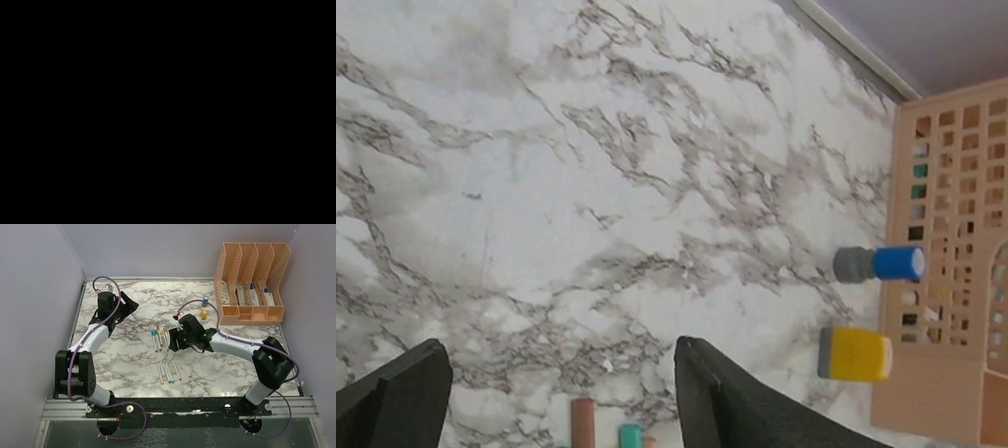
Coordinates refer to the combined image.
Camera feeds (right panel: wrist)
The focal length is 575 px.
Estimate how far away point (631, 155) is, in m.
0.36
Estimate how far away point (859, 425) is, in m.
0.52
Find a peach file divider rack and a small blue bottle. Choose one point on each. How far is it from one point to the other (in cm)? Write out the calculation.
Peach file divider rack: at (978, 288), depth ~ 47.9 cm
Small blue bottle: at (878, 264), depth ~ 46.6 cm
Offset in the image plane ~ 9.4 cm
Depth offset = 47.9 - 46.6 = 1.3 cm
Total distance = sqrt(offset in the image plane**2 + depth offset**2) = sqrt(9.4**2 + 1.3**2) = 9.5 cm
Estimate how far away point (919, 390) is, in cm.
49.8
